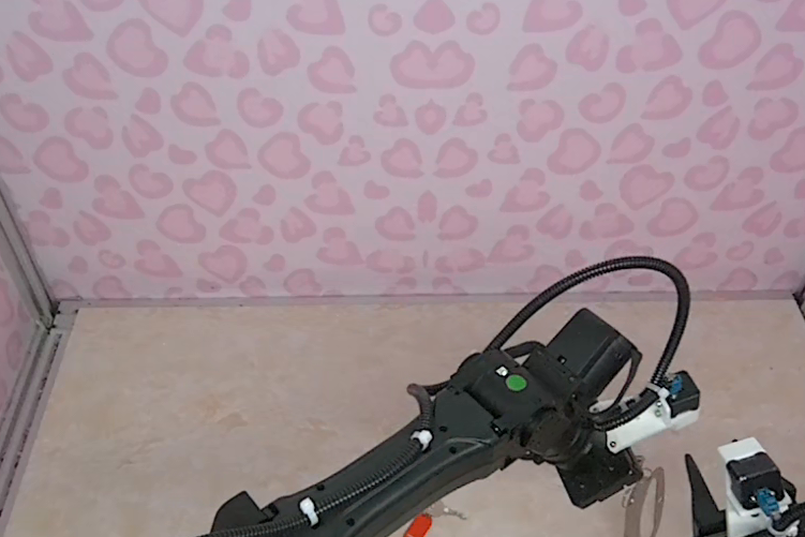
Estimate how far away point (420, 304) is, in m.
1.216
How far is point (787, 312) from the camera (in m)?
1.221
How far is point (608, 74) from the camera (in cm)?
98.2
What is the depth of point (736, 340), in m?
1.197
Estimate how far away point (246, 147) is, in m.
1.060
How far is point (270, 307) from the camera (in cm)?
124.3
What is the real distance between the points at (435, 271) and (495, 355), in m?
0.603
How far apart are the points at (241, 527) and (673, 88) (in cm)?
79.5
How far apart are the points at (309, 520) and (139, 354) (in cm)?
72.9
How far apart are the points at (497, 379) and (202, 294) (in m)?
0.748
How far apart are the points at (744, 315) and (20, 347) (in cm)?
109.7
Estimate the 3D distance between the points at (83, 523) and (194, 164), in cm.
48.8
